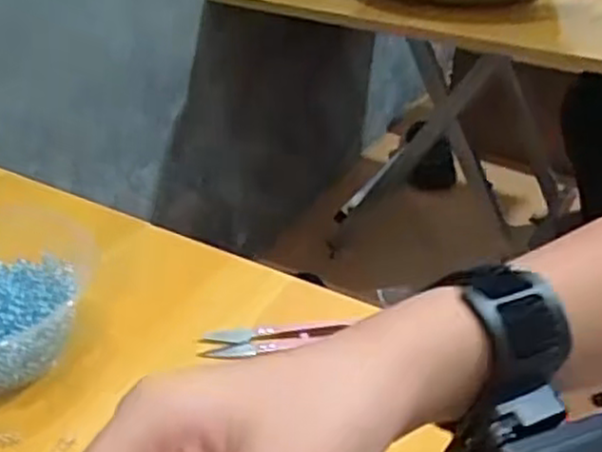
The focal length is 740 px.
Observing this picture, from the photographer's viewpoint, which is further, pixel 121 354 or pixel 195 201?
pixel 195 201

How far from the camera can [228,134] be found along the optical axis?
1.259 meters

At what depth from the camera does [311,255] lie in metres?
1.325

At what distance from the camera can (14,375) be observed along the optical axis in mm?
404

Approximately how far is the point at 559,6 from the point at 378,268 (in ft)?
1.849

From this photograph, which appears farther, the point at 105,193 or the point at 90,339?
the point at 105,193

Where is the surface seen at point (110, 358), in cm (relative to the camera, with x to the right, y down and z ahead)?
(-10.9, 7.6, 41.5)

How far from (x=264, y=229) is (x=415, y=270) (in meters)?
0.290

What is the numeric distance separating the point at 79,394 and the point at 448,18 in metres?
0.665

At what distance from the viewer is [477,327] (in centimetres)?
24.9

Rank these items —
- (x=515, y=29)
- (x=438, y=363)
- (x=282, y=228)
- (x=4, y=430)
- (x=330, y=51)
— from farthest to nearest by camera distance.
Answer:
(x=330, y=51) → (x=282, y=228) → (x=515, y=29) → (x=4, y=430) → (x=438, y=363)

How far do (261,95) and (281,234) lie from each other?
0.784 feet

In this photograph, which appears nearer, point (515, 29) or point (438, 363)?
point (438, 363)

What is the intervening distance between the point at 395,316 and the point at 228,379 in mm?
69

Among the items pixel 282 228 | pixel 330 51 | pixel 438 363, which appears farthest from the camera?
pixel 330 51

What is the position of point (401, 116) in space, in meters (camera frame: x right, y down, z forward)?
(0.242, -0.265, 1.847)

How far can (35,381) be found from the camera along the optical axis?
402 millimetres

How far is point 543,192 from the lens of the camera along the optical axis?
152.9 centimetres

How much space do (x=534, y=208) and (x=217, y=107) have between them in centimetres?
70.1

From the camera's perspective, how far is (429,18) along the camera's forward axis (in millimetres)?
901

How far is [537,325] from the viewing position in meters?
0.257

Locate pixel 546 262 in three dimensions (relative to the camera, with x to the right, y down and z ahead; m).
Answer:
(0.094, 0.014, 0.297)

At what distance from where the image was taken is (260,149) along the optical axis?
134.3cm
